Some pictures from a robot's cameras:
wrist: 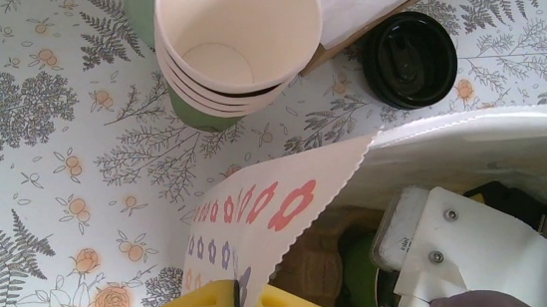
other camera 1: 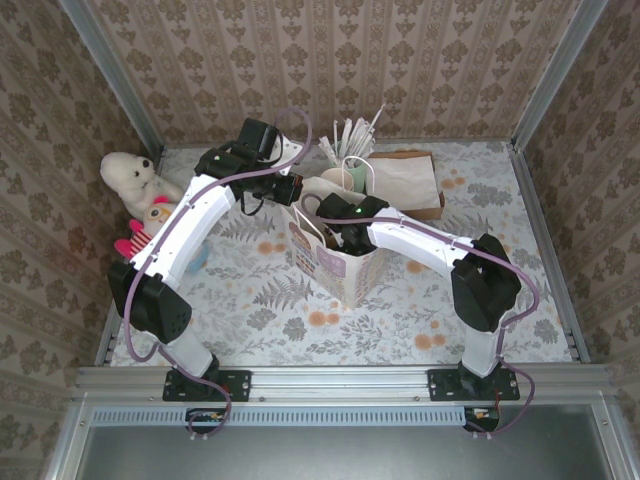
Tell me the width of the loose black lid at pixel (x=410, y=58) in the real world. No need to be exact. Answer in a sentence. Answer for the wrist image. The estimated width of the loose black lid at pixel (x=410, y=58) is 91 mm.
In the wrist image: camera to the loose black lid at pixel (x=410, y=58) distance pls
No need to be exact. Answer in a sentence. From where the picture was taken, the loose black lid at pixel (x=410, y=58) is about 375 mm away.
